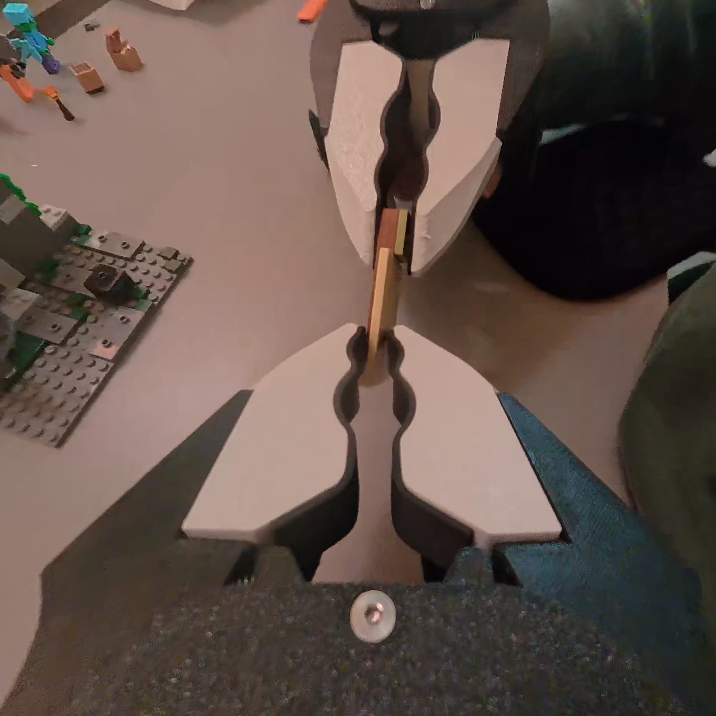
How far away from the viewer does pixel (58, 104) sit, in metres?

I'd estimate 0.31 m.

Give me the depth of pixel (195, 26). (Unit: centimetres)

Its depth is about 39 cm.

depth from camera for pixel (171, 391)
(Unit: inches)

8 in, roughly.

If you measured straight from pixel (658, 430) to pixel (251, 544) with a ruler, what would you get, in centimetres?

Close to 18 cm.

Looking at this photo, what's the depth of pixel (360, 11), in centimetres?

About 15 cm from the camera.

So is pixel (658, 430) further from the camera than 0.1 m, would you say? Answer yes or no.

Yes

